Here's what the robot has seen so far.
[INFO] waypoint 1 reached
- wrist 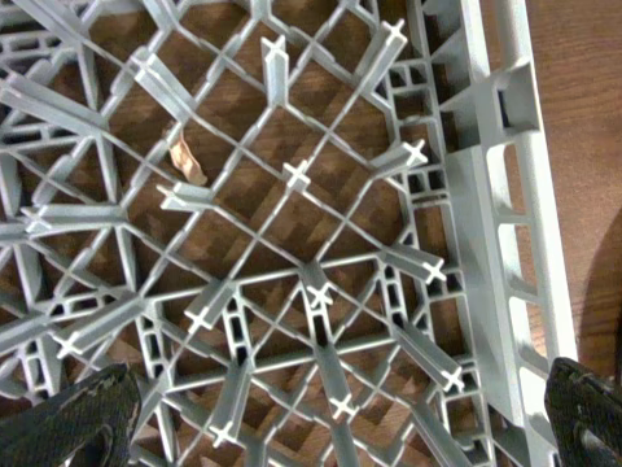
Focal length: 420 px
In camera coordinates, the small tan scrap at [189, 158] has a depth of 26 cm.
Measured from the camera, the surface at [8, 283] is 26 cm away.
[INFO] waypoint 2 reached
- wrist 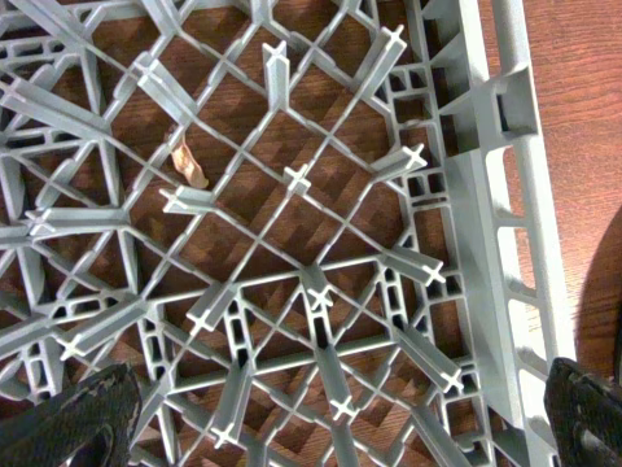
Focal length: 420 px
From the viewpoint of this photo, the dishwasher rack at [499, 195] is 22 cm away.
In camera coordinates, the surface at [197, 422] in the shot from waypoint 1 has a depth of 26 cm.
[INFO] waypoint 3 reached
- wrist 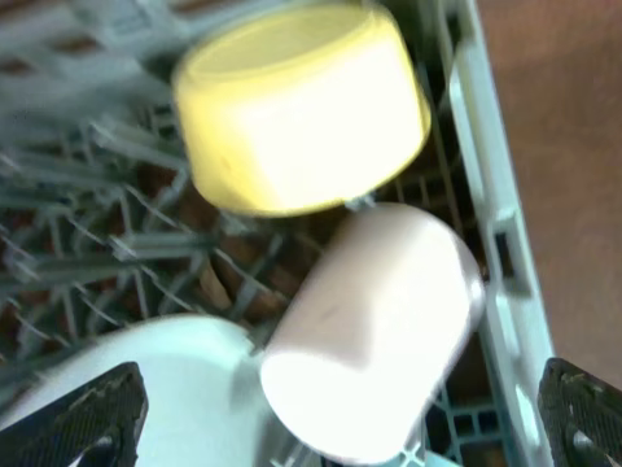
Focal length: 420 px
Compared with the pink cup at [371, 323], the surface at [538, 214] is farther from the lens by 9 cm.
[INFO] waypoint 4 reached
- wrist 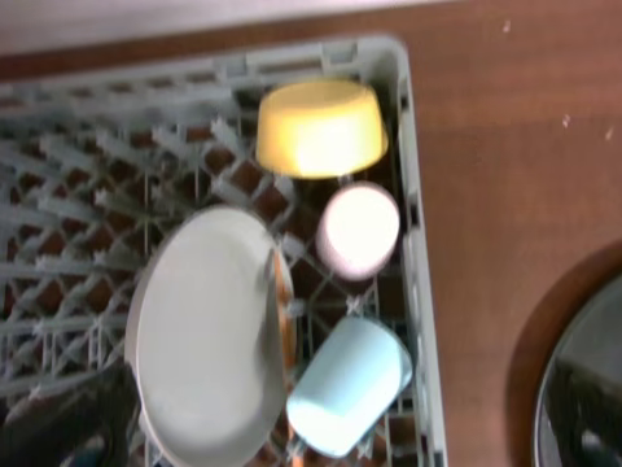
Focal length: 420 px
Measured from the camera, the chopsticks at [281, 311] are 35 cm away.
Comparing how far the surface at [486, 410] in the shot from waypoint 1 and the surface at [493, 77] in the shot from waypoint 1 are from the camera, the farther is the surface at [486, 410] in the shot from waypoint 1.
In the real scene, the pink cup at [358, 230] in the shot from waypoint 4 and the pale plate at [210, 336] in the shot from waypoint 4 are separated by 13 cm, point to point.
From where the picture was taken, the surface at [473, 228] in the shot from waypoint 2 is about 24 cm away.
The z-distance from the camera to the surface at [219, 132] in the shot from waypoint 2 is 26 cm.
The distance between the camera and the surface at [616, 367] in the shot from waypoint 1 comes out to 29 cm.
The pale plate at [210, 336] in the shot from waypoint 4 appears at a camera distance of 32 cm.
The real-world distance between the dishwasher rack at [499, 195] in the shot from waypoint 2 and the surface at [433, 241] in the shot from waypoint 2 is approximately 7 cm.
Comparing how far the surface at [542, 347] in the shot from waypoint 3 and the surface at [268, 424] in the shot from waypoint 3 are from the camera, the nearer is the surface at [542, 347] in the shot from waypoint 3.
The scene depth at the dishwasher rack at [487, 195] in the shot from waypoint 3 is 15 cm.
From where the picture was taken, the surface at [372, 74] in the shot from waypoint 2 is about 22 cm away.
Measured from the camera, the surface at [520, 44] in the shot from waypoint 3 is 23 cm away.
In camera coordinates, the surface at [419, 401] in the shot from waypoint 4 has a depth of 35 cm.
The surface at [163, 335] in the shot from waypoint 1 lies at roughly 26 cm from the camera.
